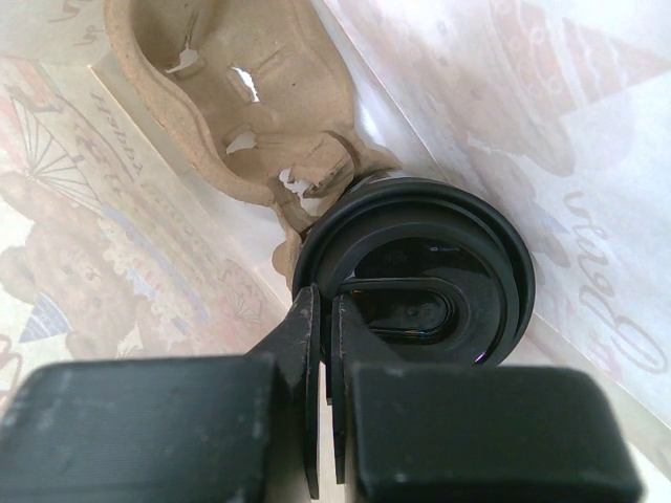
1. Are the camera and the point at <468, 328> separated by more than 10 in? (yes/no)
no
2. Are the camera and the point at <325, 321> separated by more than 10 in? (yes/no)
no
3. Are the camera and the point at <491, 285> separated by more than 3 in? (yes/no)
yes
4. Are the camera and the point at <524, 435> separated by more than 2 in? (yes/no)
no
